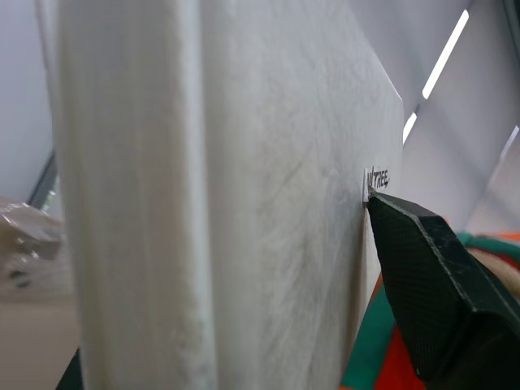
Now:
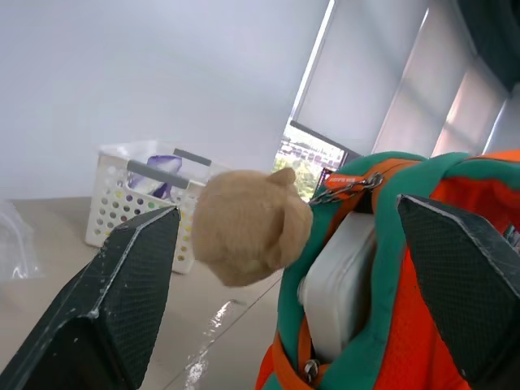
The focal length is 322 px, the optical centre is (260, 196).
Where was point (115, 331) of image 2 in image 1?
on the gripper
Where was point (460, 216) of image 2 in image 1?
on the gripper
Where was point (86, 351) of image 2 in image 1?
on the gripper
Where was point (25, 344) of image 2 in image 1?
on the gripper
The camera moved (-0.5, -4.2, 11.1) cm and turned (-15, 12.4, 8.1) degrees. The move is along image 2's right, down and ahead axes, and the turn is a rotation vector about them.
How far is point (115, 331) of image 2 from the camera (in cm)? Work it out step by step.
In image 1: it moves with the camera, so can't triangulate
Depth ≈ 6.1 cm
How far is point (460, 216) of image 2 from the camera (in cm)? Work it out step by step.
In image 1: it moves with the camera, so can't triangulate
Depth ≈ 7.6 cm
